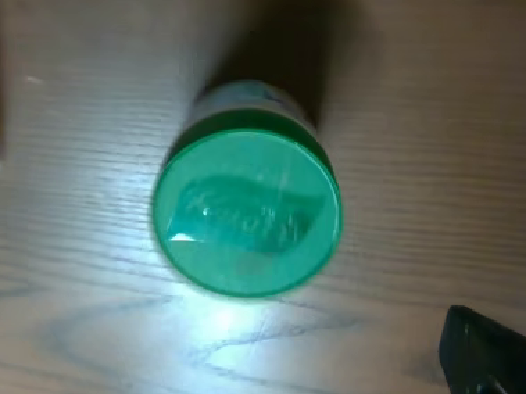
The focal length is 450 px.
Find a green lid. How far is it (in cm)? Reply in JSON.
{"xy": [247, 197], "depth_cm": 15.0}
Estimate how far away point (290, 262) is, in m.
0.157
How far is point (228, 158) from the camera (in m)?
0.147
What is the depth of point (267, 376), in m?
0.288
